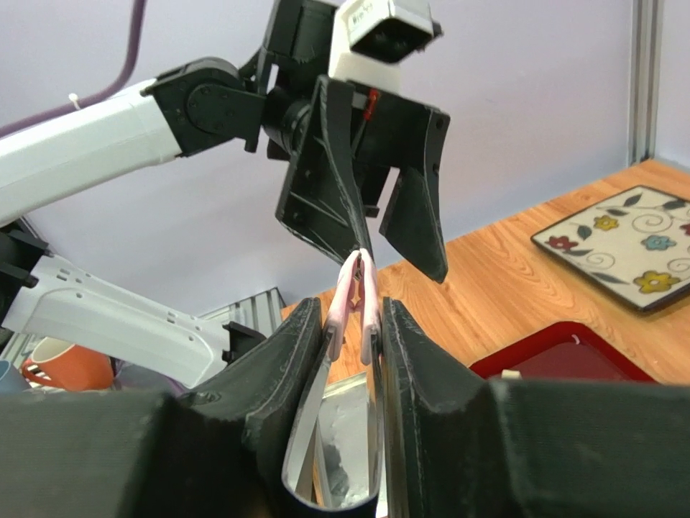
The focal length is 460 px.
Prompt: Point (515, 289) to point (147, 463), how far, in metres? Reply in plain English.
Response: Point (147, 463) lies at a distance from point (515, 289) of about 0.669 m.

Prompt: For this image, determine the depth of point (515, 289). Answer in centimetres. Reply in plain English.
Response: In camera coordinates, point (515, 289) has a depth of 65.3 cm.

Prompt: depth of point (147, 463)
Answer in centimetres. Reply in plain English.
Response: The camera is separated from point (147, 463) by 3.7 cm.

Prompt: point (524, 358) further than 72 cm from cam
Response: No.

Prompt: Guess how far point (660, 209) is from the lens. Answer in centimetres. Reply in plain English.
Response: The estimated depth of point (660, 209) from the camera is 67.4 cm.

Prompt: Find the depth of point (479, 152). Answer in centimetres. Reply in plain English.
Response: The range from the camera to point (479, 152) is 79.8 cm.

